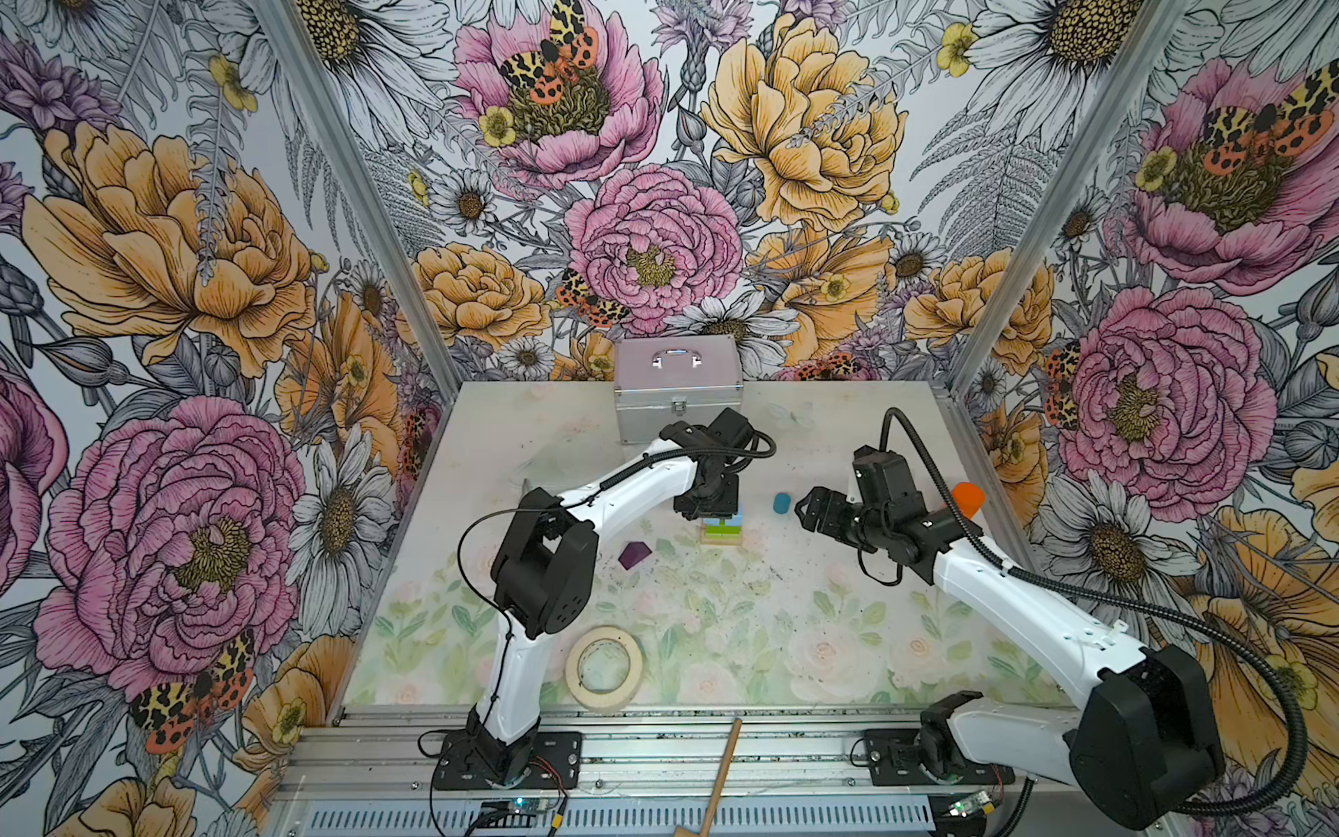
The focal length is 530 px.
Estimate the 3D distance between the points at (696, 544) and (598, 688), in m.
0.293
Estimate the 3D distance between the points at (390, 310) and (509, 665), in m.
0.745
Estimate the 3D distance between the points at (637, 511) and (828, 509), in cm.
30.4
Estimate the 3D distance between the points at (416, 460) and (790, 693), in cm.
85.0
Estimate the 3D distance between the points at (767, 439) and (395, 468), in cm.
72.1
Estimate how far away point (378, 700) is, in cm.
80.2
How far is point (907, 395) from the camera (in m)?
1.258
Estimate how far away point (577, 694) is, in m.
0.775
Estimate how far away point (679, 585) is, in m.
0.925
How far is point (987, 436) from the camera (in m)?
1.182
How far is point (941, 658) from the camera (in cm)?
85.3
